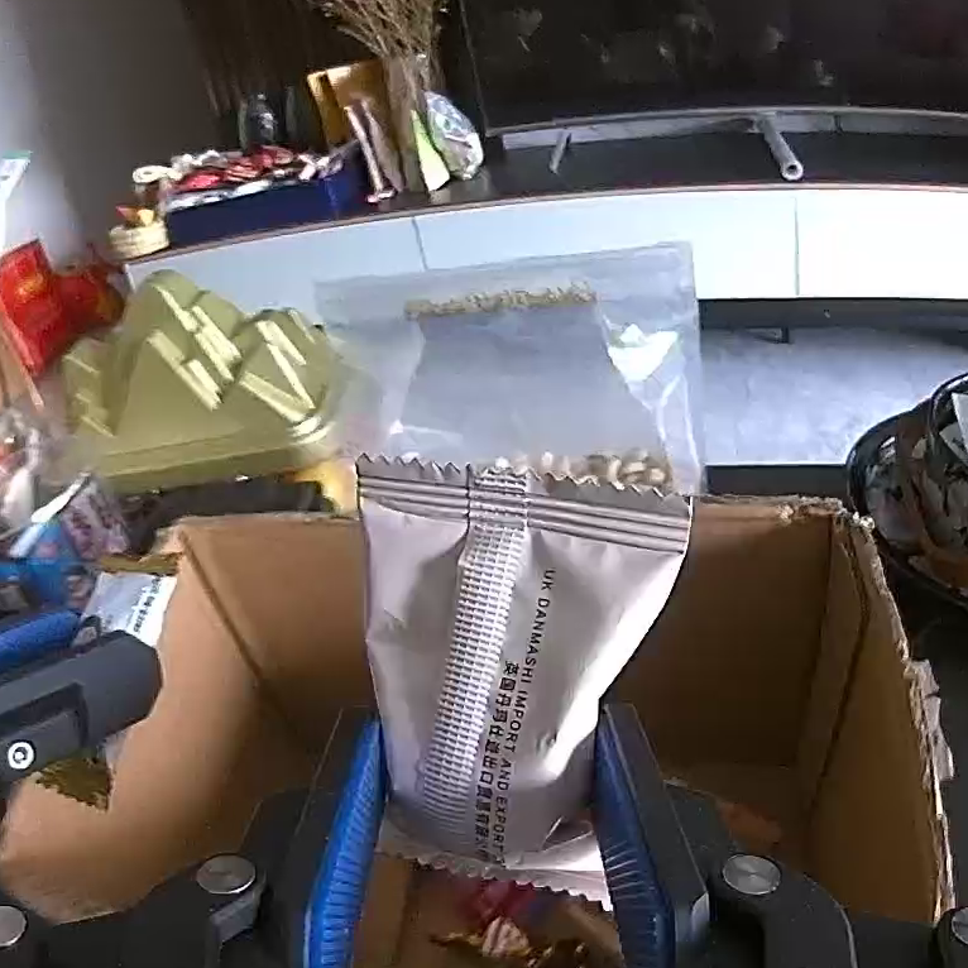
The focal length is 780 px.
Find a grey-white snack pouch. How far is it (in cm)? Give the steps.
Location: (513, 592)
Edges: (472, 857), (527, 473)
Apparent span = √((527 − 472)² + (857 − 473)²) = 388 px
True span ≈ 5.7 cm
Distance = focal length × true span ÷ apparent span = 780 × 5.7 ÷ 388 = 11.5 cm
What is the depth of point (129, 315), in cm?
41.9
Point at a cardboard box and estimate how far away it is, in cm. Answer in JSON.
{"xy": [774, 688], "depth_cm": 27.0}
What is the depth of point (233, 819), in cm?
28.8
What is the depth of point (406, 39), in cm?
127.8
